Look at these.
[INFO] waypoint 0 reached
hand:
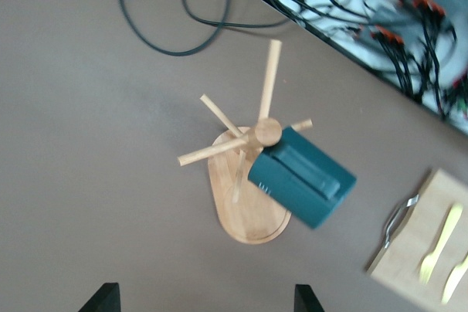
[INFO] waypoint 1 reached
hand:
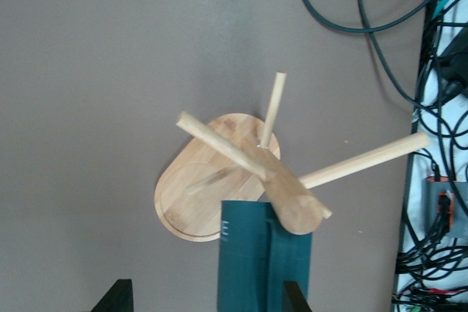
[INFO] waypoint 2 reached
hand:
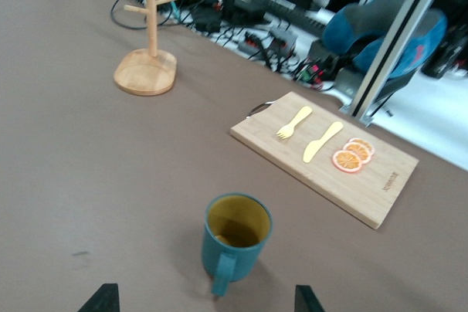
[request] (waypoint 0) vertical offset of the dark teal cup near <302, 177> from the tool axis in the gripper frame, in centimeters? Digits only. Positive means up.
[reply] 6.2
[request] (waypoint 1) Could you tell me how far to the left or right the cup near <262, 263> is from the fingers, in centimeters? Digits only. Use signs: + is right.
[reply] 3.7
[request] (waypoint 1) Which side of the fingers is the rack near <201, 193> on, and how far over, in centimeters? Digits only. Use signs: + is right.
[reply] -2.7
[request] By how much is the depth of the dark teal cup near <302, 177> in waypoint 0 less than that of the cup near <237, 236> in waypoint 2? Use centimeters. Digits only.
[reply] 13.8
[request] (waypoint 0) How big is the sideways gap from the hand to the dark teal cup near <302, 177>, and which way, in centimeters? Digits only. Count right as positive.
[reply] 8.7
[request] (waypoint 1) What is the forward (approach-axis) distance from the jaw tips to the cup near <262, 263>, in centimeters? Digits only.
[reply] 5.2
